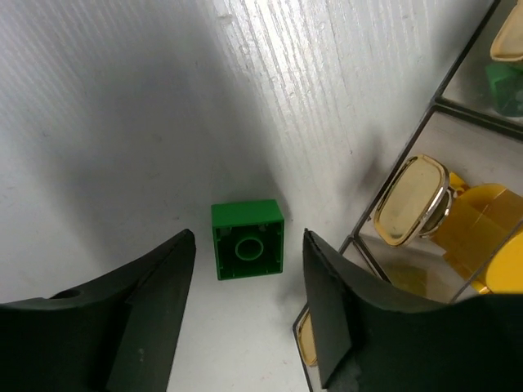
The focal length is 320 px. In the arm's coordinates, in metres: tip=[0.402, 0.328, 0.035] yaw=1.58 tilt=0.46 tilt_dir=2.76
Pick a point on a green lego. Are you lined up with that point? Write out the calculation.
Green lego: pixel (248, 228)
Going straight down, the gripper lands at: (248, 236)
Error right in the picture ≈ 0.000 m
Error up in the picture ≈ 0.005 m
Picture right, in the arm's axes = (cos(yaw), sin(yaw)) = (cos(1.58), sin(1.58)) = (-0.009, 1.000)
Picture up, in the arm's axes = (-sin(yaw), cos(yaw)) = (-1.000, -0.009)
Move = error right × picture right + error up × picture up = 0.000 × (-0.009, 1.000) + 0.005 × (-1.000, -0.009) = (-0.005, 0.000) m
Target = tip + move = (0.402, 0.328) + (-0.005, 0.000) = (0.397, 0.328) m
Distance to move = √((-0.005)² + 0.000²) = 0.005 m
Lined up (within 0.02 m)? 0.005 < 0.02, so yes
